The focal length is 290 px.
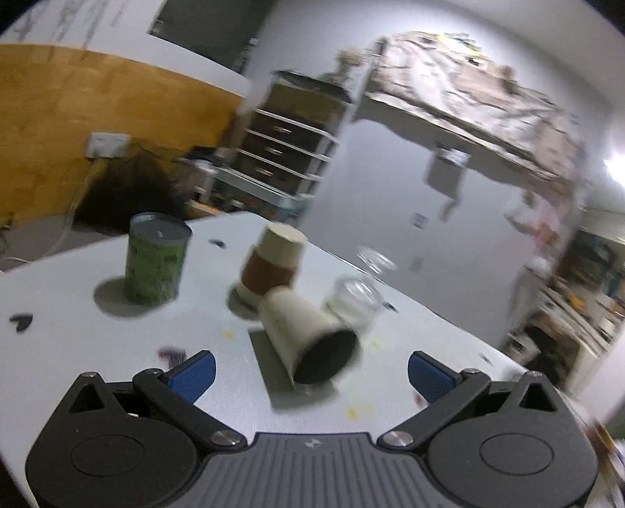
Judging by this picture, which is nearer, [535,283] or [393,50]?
[393,50]

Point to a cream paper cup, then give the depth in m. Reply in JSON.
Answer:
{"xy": [309, 336], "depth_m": 0.258}

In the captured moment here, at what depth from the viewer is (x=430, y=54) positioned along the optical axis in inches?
34.30

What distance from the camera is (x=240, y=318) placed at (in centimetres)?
34.7

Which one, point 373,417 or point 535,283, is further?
point 535,283

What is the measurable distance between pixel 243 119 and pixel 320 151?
525mm

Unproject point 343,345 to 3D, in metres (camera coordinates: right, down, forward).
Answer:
(0.031, 0.059, 0.284)

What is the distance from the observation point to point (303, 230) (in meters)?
1.32

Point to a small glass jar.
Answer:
[354,301]

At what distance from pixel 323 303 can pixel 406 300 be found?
0.854 feet

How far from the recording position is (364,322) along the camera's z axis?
0.37m

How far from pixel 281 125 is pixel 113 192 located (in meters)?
0.66

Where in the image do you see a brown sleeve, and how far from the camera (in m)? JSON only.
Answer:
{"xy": [267, 275], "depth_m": 0.359}

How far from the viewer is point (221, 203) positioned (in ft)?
3.59

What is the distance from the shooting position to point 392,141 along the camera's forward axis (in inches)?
42.41

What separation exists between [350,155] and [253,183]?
43.9 cm

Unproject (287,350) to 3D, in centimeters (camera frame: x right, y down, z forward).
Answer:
(-2.3, 6.2, 27.2)

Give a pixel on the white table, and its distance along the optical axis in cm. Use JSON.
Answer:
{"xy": [117, 352], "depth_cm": 22.0}

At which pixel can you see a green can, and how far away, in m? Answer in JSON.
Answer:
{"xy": [154, 260], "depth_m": 0.267}

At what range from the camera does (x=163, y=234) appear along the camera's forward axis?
272 millimetres

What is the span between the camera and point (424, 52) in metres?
0.88

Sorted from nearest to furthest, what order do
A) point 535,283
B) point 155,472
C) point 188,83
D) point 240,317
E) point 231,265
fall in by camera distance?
1. point 155,472
2. point 240,317
3. point 231,265
4. point 188,83
5. point 535,283
